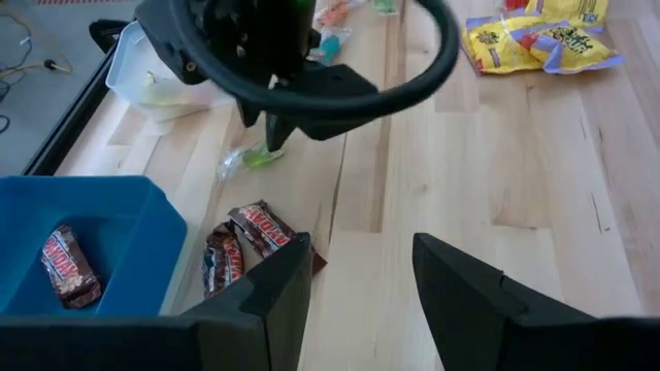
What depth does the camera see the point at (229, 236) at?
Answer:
29 cm
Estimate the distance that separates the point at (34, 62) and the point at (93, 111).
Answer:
272 cm
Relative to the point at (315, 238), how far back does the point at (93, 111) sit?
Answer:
16 cm
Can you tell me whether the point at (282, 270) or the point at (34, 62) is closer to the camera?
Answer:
the point at (282, 270)
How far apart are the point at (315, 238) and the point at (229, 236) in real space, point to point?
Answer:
7 cm
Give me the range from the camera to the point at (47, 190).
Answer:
32 cm
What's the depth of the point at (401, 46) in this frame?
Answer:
40 cm
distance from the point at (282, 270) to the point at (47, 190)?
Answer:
36 cm
